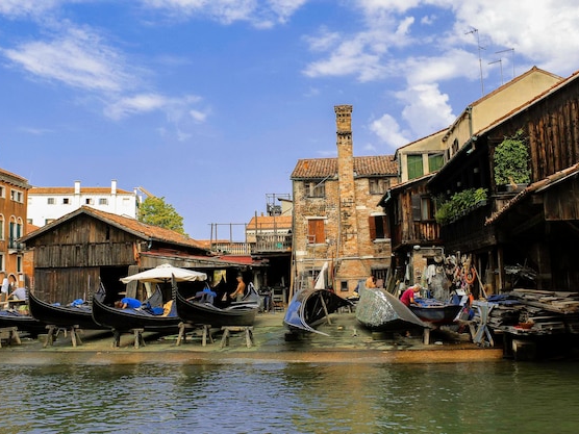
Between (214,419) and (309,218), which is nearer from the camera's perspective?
(214,419)

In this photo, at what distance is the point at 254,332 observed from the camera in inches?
715

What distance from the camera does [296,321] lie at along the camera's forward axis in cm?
1472

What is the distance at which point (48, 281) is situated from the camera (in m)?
25.1

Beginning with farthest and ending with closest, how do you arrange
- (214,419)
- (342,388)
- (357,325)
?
(357,325)
(342,388)
(214,419)

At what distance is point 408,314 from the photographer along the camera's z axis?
551 inches

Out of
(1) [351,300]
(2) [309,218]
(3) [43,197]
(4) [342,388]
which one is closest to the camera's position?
(4) [342,388]

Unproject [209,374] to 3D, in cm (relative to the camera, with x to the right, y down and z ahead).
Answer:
(-167, 330, 1184)

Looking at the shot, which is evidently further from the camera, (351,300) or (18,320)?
(351,300)

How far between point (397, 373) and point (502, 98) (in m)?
13.4

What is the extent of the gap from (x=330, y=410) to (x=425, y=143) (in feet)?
69.3

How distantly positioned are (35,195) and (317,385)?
229 ft

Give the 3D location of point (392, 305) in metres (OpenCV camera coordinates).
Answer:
(2.58, 2.22, 14.03)

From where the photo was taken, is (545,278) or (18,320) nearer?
(545,278)

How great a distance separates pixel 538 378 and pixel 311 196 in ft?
78.8

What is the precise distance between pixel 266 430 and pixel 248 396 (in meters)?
2.21

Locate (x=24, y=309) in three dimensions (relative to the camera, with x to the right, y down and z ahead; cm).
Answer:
(-977, 342, 2098)

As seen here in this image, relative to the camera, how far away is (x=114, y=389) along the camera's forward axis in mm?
10337

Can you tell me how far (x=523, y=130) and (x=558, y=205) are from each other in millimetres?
6209

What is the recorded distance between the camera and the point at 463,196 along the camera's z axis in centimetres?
1780

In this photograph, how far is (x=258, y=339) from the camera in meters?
16.2

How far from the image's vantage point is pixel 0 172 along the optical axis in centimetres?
4014

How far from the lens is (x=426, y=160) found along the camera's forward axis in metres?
27.4
